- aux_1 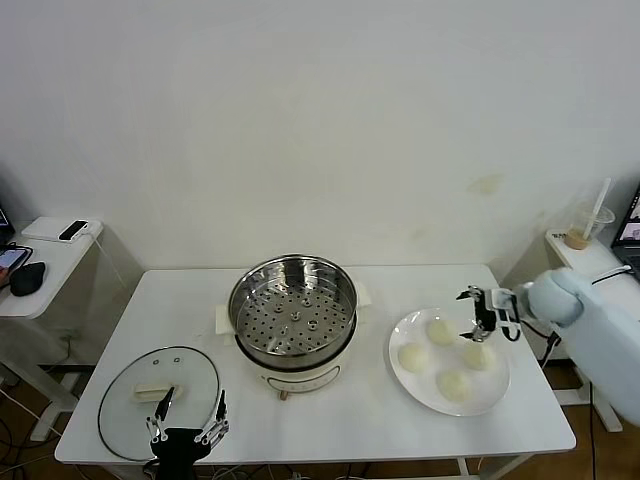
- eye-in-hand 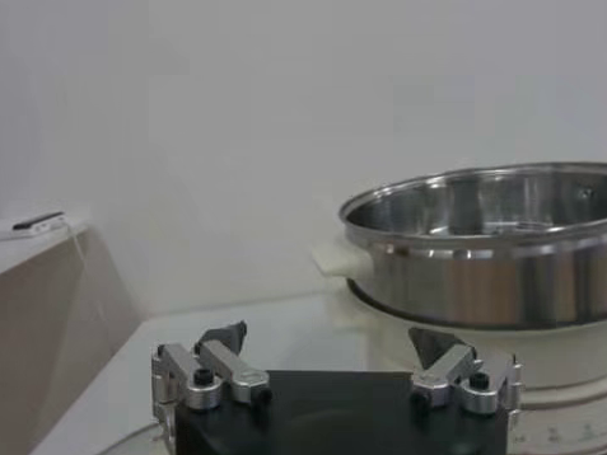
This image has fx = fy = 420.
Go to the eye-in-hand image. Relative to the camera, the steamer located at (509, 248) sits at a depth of 30.3 cm.
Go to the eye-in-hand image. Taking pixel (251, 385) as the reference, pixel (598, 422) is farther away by 18.5 cm.
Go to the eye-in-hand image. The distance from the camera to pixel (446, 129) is 70.4 cm.
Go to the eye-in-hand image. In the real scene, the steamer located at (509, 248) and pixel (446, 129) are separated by 44.9 cm, point to point.
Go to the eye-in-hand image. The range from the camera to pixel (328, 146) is 71.8 cm.
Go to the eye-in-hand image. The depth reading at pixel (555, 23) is 65.5 cm.
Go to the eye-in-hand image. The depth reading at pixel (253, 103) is 70.5 cm.
